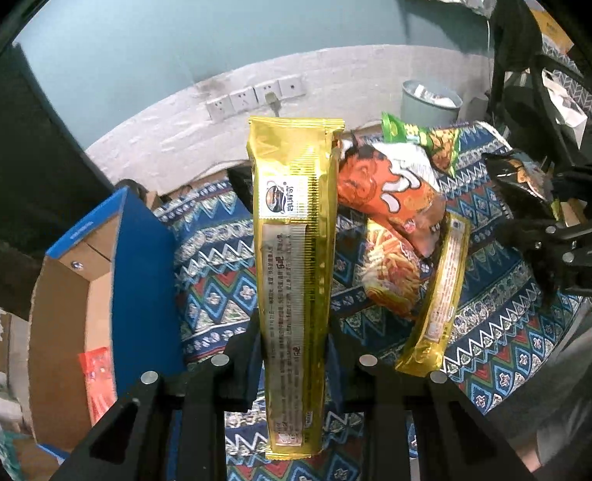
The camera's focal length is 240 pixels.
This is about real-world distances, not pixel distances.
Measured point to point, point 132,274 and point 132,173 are 814 mm apart.
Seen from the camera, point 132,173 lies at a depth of 757 mm.
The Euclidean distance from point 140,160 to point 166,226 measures 639 mm.
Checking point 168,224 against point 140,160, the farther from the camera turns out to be point 140,160.
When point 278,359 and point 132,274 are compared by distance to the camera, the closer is point 278,359.
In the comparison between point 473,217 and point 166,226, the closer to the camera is point 473,217.
